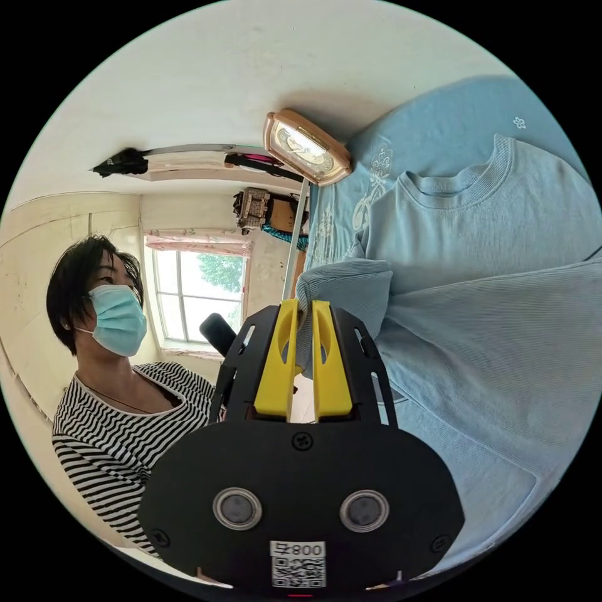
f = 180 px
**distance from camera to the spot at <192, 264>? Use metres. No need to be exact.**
~3.04 metres

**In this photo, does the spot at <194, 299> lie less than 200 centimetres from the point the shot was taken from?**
no

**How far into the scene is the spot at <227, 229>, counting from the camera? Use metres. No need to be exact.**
~2.68 metres

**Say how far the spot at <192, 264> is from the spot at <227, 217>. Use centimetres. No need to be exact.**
~122 centimetres

